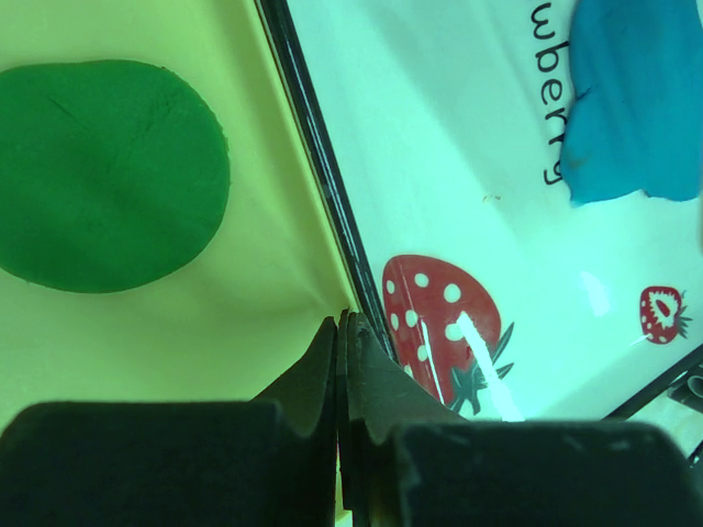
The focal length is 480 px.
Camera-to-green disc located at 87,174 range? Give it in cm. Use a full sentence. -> In camera coordinates, the green disc located at 87,174 has a depth of 11.7 centimetres.
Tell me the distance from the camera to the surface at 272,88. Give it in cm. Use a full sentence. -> The z-distance from the camera to the surface at 272,88 is 13.3 centimetres.
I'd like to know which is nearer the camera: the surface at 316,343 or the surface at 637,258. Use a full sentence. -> Out of the surface at 316,343 and the surface at 637,258, closest to the camera is the surface at 316,343.
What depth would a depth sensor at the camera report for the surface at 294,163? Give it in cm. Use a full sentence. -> In camera coordinates, the surface at 294,163 has a depth of 14.1 centimetres.
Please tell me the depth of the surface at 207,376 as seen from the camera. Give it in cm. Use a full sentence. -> The z-distance from the camera to the surface at 207,376 is 14.8 centimetres.
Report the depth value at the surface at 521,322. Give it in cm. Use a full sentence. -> The picture puts the surface at 521,322 at a depth of 20.2 centimetres.
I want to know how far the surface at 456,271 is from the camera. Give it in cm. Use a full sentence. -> The surface at 456,271 has a depth from the camera of 18.0 centimetres.
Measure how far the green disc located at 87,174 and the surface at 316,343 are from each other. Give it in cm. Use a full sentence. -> The distance from the green disc located at 87,174 to the surface at 316,343 is 7.1 centimetres.
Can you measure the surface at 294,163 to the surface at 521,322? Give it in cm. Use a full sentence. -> The distance separating the surface at 294,163 and the surface at 521,322 is roughly 12.1 centimetres.
